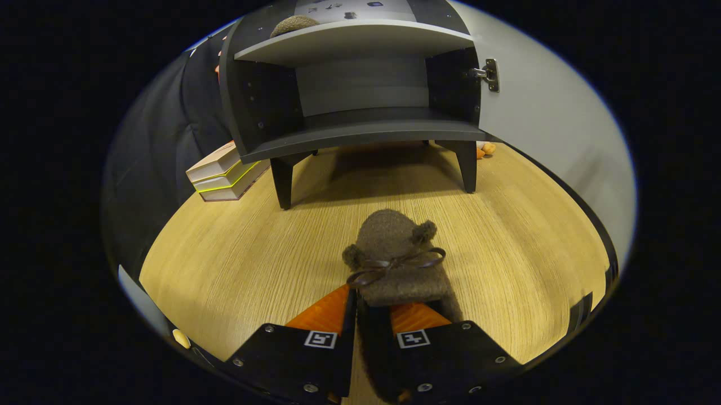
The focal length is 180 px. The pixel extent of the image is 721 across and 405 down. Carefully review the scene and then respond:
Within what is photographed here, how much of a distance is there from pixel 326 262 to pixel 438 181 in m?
0.232

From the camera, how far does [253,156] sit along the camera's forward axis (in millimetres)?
196

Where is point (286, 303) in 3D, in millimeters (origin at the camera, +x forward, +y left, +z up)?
(153, 80, -109)

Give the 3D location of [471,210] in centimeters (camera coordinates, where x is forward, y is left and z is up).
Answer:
(23.2, -14.9, 0.0)

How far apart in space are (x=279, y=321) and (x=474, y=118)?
1.275ft

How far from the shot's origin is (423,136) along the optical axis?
0.190 metres

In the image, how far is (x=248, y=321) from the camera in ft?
0.428

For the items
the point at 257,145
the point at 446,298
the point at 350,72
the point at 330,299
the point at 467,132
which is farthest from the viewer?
the point at 350,72

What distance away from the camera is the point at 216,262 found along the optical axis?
0.653 ft

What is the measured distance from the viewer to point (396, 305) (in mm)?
97

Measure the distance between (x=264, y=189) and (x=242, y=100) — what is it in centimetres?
22.4

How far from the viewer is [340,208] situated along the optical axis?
0.268 meters

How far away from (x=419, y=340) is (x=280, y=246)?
20.9 cm

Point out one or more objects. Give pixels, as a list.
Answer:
- pale shelf [360, 45]
- shoe cabinet [360, 112]
- brown fuzzy slipper [395, 252]
- metal hinge [489, 74]

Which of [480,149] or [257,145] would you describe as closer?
[257,145]

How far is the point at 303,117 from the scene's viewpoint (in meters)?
0.385

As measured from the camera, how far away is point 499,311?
113mm

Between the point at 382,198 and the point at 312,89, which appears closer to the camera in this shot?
the point at 382,198
